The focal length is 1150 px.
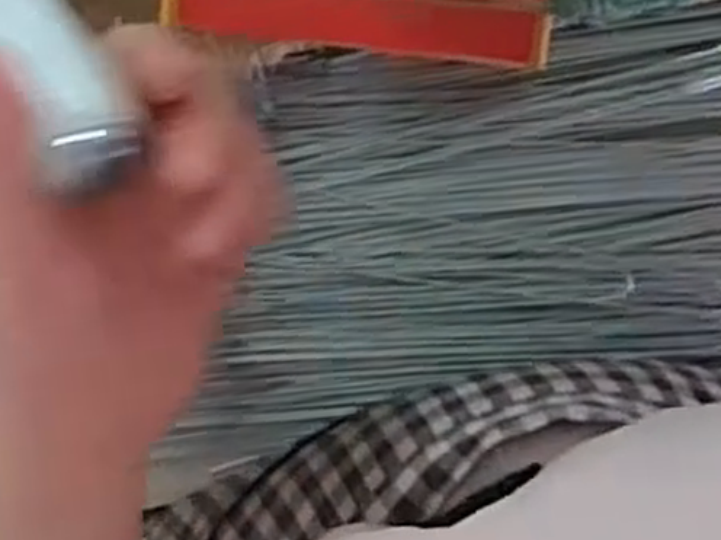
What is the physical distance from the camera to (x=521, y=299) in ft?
1.575

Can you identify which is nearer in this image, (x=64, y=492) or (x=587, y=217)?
(x=64, y=492)

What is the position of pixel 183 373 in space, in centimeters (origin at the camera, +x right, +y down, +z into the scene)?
(-5.1, 3.0, 33.0)

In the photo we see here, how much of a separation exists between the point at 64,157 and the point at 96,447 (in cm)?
9.6

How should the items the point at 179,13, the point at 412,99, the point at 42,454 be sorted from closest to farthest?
the point at 42,454, the point at 179,13, the point at 412,99

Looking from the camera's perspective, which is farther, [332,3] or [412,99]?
[412,99]

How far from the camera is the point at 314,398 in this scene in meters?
0.495

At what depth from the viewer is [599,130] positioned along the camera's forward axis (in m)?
0.469

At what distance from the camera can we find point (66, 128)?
0.265 metres

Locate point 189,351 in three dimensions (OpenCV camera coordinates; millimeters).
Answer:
(-49, 23, 329)

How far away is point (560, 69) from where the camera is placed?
46.5 cm

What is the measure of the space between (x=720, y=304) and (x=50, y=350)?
288 millimetres

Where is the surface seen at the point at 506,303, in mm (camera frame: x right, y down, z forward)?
(59, 14, 481)

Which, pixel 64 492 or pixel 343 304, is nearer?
pixel 64 492

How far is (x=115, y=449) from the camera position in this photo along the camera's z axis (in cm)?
32.2

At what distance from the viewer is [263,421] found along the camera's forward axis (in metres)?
0.495

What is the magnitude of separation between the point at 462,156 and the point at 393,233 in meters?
0.042

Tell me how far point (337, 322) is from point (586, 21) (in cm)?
15.5

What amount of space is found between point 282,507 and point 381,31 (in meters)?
0.181

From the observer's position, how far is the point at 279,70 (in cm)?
44.4

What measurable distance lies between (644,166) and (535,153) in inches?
1.70

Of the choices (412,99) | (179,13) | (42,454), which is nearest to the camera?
(42,454)

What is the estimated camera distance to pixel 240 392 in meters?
0.489
